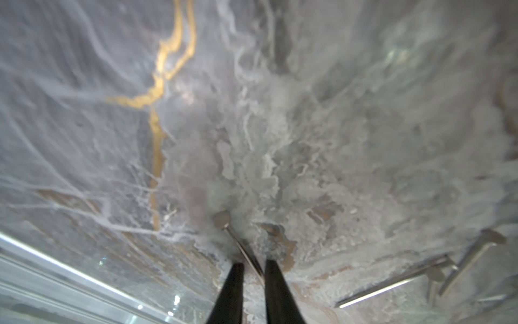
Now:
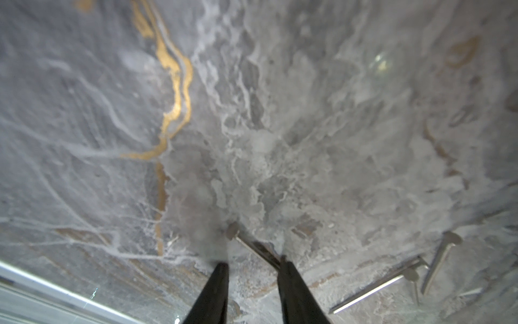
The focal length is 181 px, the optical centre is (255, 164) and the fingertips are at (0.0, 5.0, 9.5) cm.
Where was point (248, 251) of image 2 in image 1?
[255, 232]
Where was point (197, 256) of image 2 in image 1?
[197, 234]
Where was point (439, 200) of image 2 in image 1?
[489, 190]
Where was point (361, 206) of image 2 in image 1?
[393, 191]
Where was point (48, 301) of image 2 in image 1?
[39, 271]
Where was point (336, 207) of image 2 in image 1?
[363, 189]
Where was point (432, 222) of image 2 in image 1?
[472, 216]
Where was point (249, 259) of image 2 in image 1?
[255, 243]
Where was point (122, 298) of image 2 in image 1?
[115, 274]
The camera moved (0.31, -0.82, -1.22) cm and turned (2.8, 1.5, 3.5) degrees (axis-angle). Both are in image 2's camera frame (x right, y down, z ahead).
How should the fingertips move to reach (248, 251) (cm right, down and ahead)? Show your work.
In image 1: (255, 232)
Lens distortion: small
Corrected for the turn = (255, 232) rotated by (-2.8, -1.5, -3.5) degrees = (255, 242)
Disparity in y = 242 - 251 = -9 px, too small to triangulate
Depth by eye ≈ 9.0 cm
Right of the camera ≈ -0.3 cm
Down from the camera ≈ 4.0 cm
From the fingertips = (right, down, depth) - fingertips = (-0.3, 4.0, 9.0) - (0.0, 5.0, 9.5) = (-0.3, -1.0, -0.5) cm
Between the fingers? maybe
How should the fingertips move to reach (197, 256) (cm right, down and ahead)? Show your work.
In image 1: (197, 234)
Lens distortion: small
Corrected for the turn = (197, 234) rotated by (-2.8, -1.5, -3.5) degrees = (195, 249)
Disparity in y = 249 - 256 = -7 px, too small to triangulate
Depth by eye ≈ 8.8 cm
Right of the camera ≈ -2.8 cm
Down from the camera ≈ 4.2 cm
From the fingertips = (right, down, depth) - fingertips = (-2.8, 4.2, 8.8) - (0.0, 5.0, 9.5) = (-2.8, -0.8, -0.7) cm
Between the fingers? maybe
